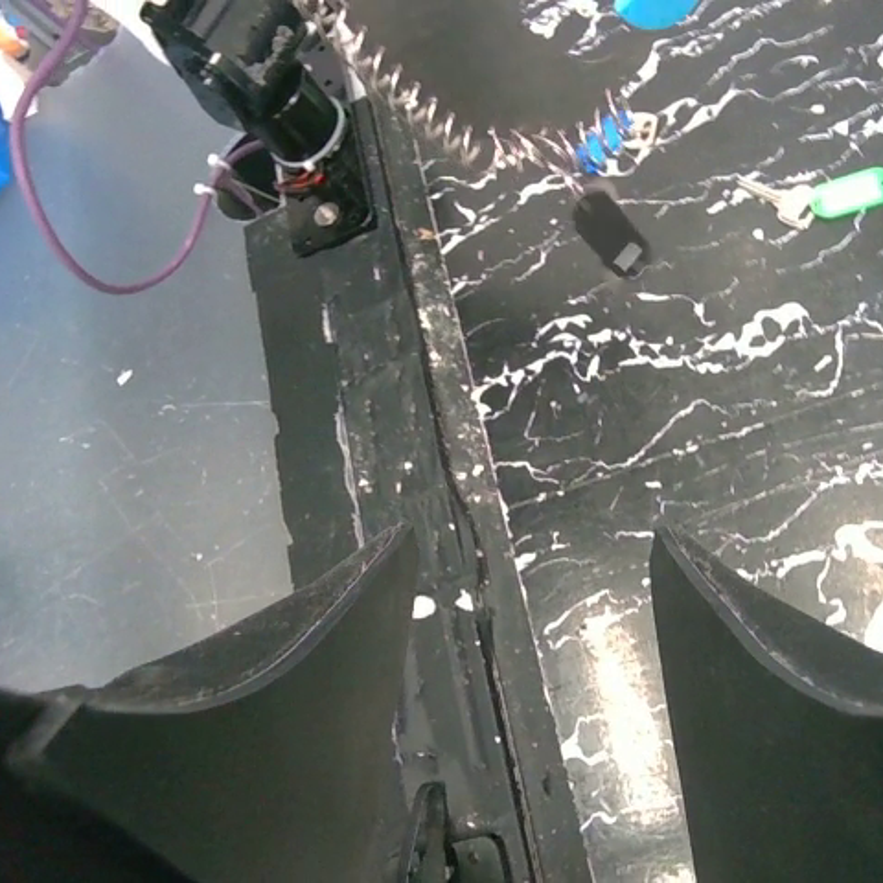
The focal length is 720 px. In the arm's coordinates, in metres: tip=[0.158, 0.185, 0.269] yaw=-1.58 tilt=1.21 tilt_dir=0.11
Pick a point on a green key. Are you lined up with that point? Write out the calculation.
Green key: pixel (867, 188)
Going straight down, the gripper lands at: (686, 635)
Offset right in the image ~ 0.121 m
Offset up in the image ~ 0.245 m
Image right, in the arm's axes = (cos(yaw), sin(yaw)) = (cos(-1.58), sin(-1.58)) = (-0.009, -1.000)
Image up, in the arm's axes = (-sin(yaw), cos(yaw)) = (1.000, -0.009)
Move = offset right * image right + offset up * image up = 0.121 * (-0.009, -1.000) + 0.245 * (1.000, -0.009) = (0.244, -0.123) m
Target = tip + move = (0.158, 0.185) + (0.244, -0.123) = (0.402, 0.062) m
Distance to move = sqrt(0.244**2 + (-0.123)**2) = 0.273 m
Lined up (within 0.02 m)? 0.273 >= 0.02, so no
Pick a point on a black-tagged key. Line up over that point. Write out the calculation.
Black-tagged key: pixel (606, 229)
Going straight down, the gripper lands at: (686, 635)
Offset right in the image ~ -0.034 m
Offset up in the image ~ 0.255 m
Image right, in the arm's axes = (cos(yaw), sin(yaw)) = (cos(-1.58), sin(-1.58)) = (-0.009, -1.000)
Image up, in the arm's axes = (-sin(yaw), cos(yaw)) = (1.000, -0.009)
Move = offset right * image right + offset up * image up = -0.034 * (-0.009, -1.000) + 0.255 * (1.000, -0.009) = (0.255, 0.032) m
Target = tip + move = (0.158, 0.185) + (0.255, 0.032) = (0.413, 0.217) m
Distance to move = sqrt(0.255**2 + 0.032**2) = 0.257 m
Already lined up (within 0.02 m)? 0.257 >= 0.02, so no
